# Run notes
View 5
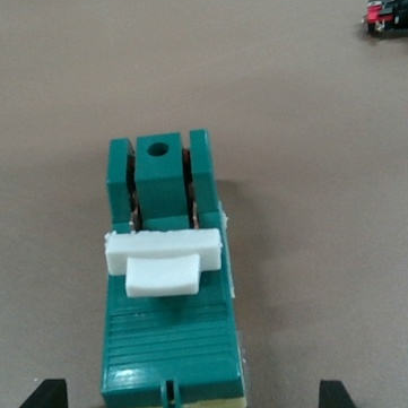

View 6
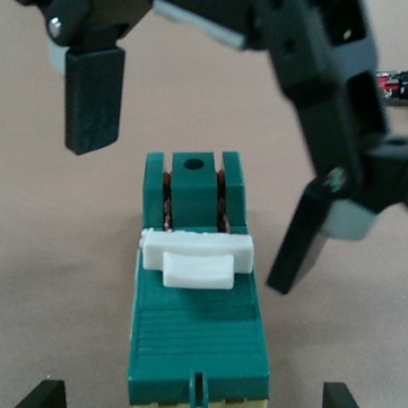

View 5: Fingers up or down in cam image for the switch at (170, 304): Up
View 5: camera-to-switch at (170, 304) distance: 0.15 m
